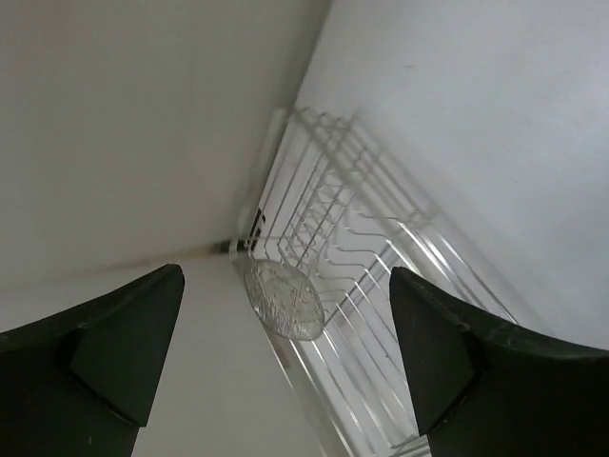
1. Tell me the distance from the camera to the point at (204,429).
About 59.6 centimeters from the camera.
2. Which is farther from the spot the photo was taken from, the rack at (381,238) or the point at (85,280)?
It's the point at (85,280).
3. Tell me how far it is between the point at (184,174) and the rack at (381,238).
36.1 centimeters or so.
